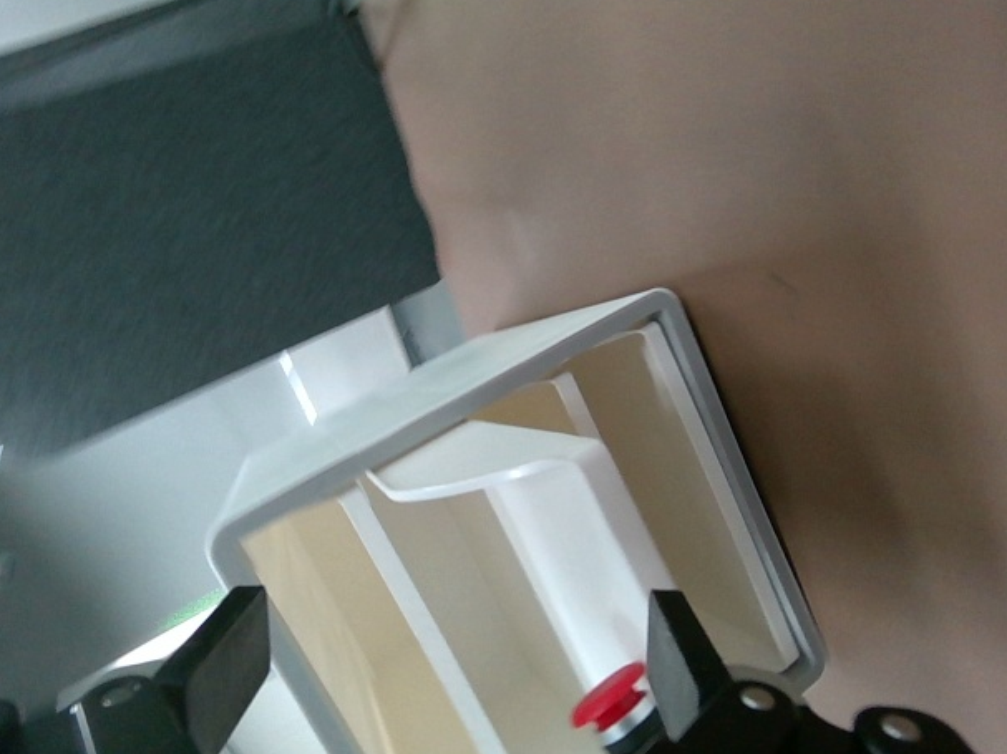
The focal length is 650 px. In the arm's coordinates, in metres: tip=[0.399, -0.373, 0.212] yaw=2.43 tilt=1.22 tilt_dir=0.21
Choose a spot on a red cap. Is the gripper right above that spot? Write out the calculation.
Red cap: pixel (609, 701)
Where the gripper would land: (983, 294)
Error right in the image ≈ 0.026 m, ignoring height (the point only appears left of the landing spot because of the viewpoint)
Error up in the image ≈ -0.121 m
Image right, in the arm's axes = (cos(yaw), sin(yaw)) = (cos(2.43), sin(2.43)) = (-0.757, 0.653)
Image up, in the arm's axes = (-sin(yaw), cos(yaw)) = (-0.653, -0.757)
Move = error right × image right + error up × image up = 0.026 × (-0.757, 0.653) + (-0.121) × (-0.653, -0.757) = (0.059, 0.109) m
Target = tip + move = (0.399, -0.373) + (0.059, 0.109) = (0.458, -0.264) m
Distance to move = √(0.059² + 0.109²) = 0.124 m
Lined up (within 0.02 m)? 0.124 ≥ 0.02, so no
